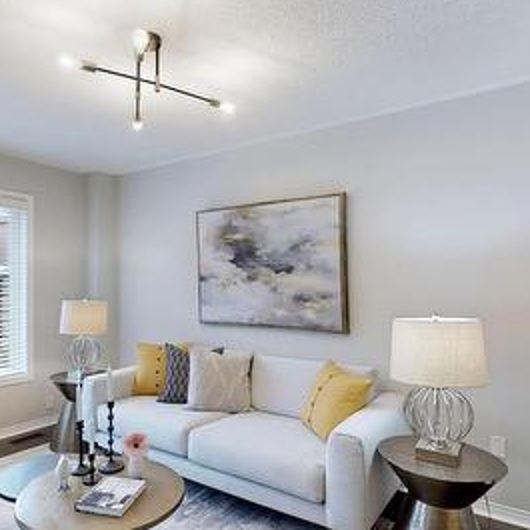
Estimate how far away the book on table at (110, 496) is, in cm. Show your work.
Endpoints: (76, 510), (145, 480)
Physical span ≈ 32.8 cm
Apparent span = √((145 - 76)² + (510 - 480)²) = 75 px
Focal length ≈ 450 px
Depth = focal length · physical span / apparent span = 450 · 32.8 / 75 = 196.8 cm
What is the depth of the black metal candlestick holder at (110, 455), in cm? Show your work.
Endpoints: (114, 401), (105, 474)
Physical span ≈ 38.2 cm
Apparent span = √((114 - 105)² + (474 - 401)²) = 74 px
Depth = focal length · physical span / apparent span = 450 · 38.2 / 74 = 232.3 cm
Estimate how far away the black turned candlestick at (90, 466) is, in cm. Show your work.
Endpoints: (88, 442), (89, 486)
Physical span ≈ 21.9 cm
Apparent span = √((89 - 88)² + (486 - 442)²) = 44 px
Depth = focal length · physical span / apparent span = 450 · 21.9 / 44 = 224.0 cm
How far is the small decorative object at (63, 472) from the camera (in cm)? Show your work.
Endpoints: (61, 454), (64, 491)
Physical span ≈ 17.5 cm
Apparent span = √((64 - 61)² + (491 - 454)²) = 37 px
Depth = focal length · physical span / apparent span = 450 · 17.5 / 37 = 212.8 cm
